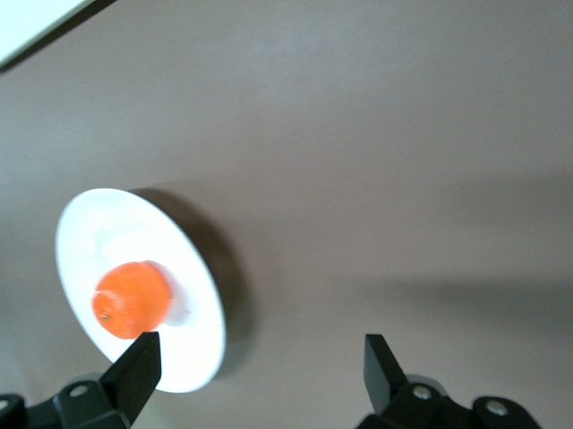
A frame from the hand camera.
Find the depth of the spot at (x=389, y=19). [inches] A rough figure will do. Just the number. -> 8
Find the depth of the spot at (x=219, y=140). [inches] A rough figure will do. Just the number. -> 11
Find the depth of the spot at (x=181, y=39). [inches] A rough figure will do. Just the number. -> 11
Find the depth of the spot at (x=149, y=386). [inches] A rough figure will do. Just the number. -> 5
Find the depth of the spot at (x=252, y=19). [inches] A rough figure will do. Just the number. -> 10
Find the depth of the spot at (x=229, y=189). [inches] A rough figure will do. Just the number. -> 12
